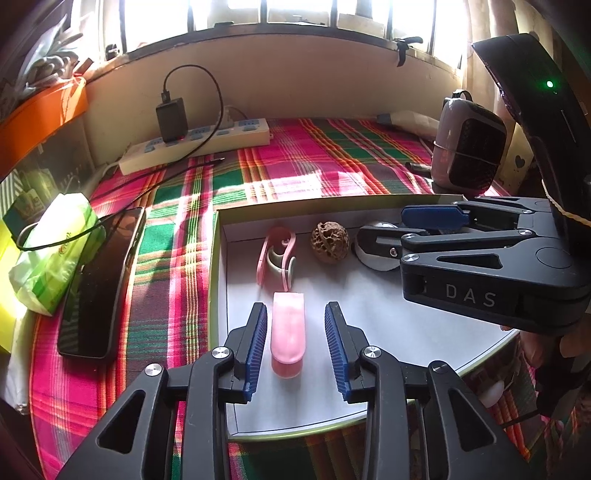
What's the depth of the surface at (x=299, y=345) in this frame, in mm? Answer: Approx. 104 mm
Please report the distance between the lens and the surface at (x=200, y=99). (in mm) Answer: Approx. 332 mm
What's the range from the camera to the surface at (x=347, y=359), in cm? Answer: Approx. 7.4 cm
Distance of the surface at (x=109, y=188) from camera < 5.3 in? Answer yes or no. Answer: No
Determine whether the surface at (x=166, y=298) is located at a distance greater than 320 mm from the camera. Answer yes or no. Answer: No
